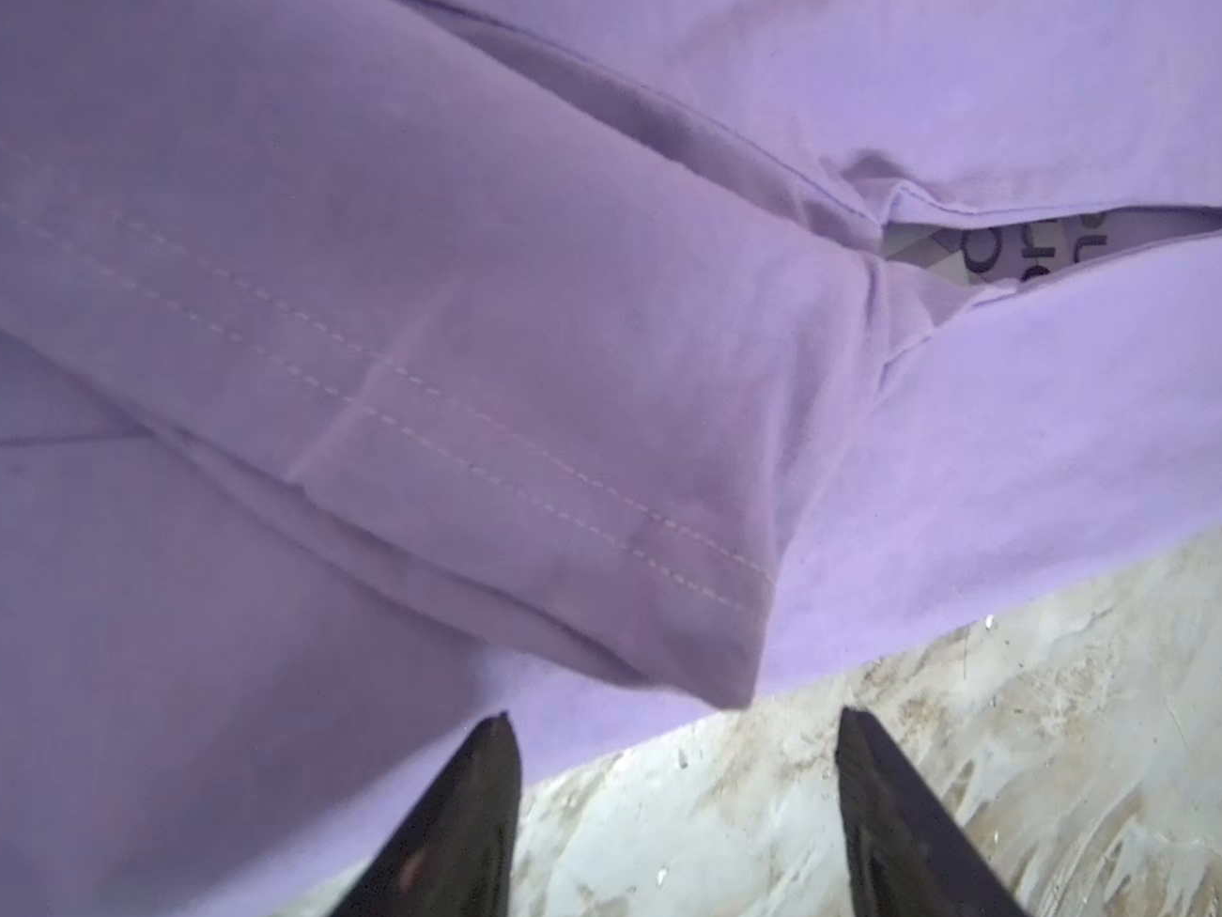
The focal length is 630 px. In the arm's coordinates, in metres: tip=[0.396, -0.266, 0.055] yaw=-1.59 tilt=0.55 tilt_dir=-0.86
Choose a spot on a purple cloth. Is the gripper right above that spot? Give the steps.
Purple cloth: at (364, 349)
Spot straight below the gripper: (627, 685)
Error right in the image ≈ -0.039 m
Error up in the image ≈ 0.056 m
Image right, in the arm's axes = (cos(yaw), sin(yaw)) = (cos(-1.59), sin(-1.59)) = (-0.019, -1.000)
Image up, in the arm's axes = (-sin(yaw), cos(yaw)) = (1.000, -0.019)
Move = error right × image right + error up × image up = -0.039 × (-0.019, -1.000) + 0.056 × (1.000, -0.019) = (0.057, 0.038) m
Goal = tip + move = (0.396, -0.266) + (0.057, 0.038) = (0.453, -0.228) m
Length of the move = √(0.057² + 0.038²) = 0.069 m
Lined up (within 0.02 m)? 0.069 ≥ 0.02, so no
